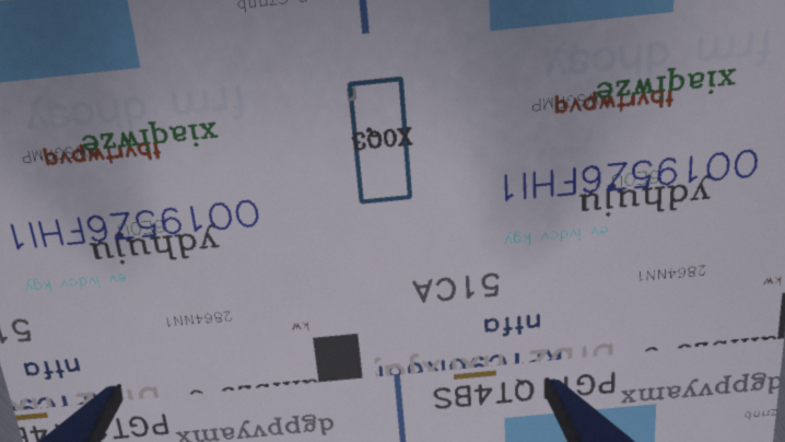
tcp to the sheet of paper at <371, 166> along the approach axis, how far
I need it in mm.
27

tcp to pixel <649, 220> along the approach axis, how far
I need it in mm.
27

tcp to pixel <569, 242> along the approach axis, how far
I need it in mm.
27

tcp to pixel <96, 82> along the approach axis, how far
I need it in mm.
26

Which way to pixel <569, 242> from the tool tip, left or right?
right

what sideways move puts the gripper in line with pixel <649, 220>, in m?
0.080 right

